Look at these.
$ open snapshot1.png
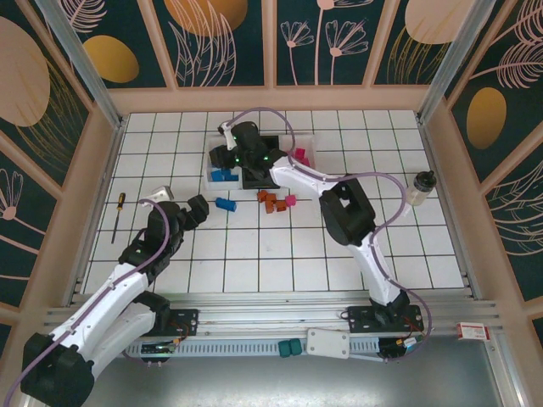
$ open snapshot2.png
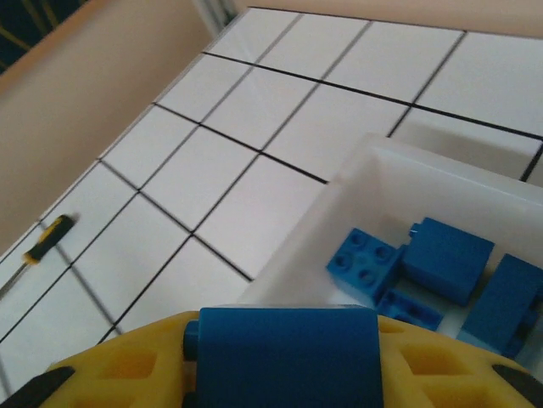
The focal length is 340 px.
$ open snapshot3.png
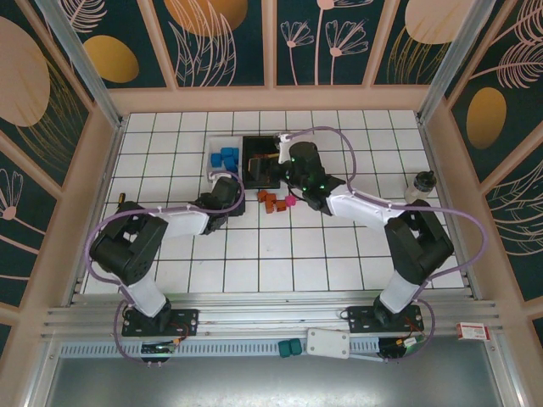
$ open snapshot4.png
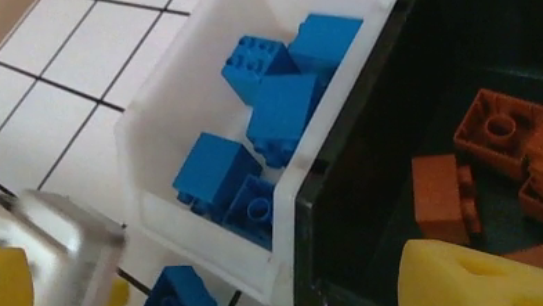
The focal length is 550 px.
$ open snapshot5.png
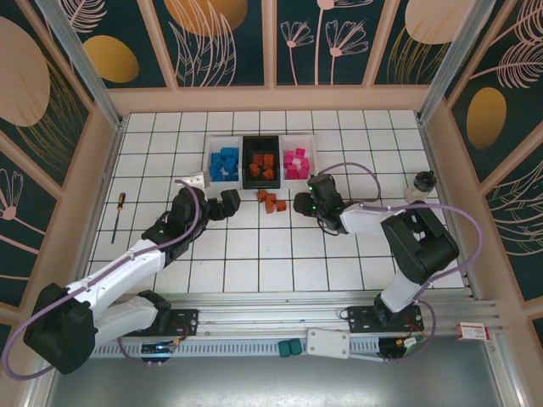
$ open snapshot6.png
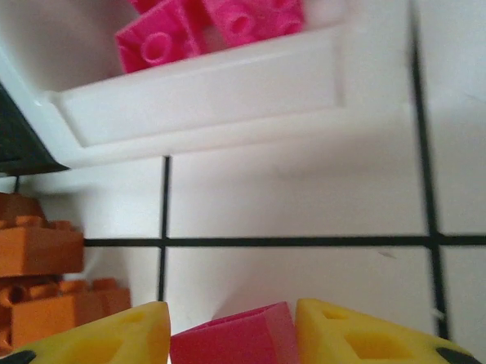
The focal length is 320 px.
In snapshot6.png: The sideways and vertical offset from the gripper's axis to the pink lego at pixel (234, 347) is 0.1 centimeters right and 0.3 centimeters down.
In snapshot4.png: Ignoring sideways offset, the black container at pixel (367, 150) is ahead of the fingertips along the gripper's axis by 13.7 centimeters.
